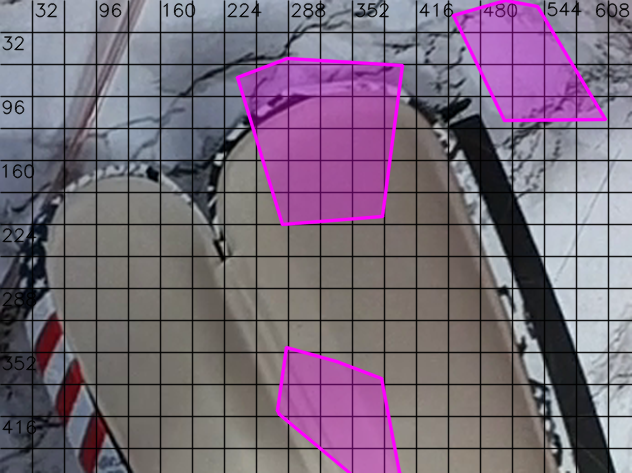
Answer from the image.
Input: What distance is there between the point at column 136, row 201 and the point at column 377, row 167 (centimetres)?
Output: 4.9 centimetres
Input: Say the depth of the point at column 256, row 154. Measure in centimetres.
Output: 13.0 centimetres
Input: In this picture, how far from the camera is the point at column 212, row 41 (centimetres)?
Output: 16.5 centimetres
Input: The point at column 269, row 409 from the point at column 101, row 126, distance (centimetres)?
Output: 8.1 centimetres
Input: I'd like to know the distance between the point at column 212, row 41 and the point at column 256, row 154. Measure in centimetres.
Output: 5.4 centimetres
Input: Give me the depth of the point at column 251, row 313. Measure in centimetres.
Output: 14.0 centimetres
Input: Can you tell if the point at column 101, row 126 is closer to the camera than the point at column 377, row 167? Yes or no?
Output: no
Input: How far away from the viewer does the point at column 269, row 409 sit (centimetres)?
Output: 13.9 centimetres
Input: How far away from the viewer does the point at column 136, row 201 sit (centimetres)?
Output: 12.2 centimetres
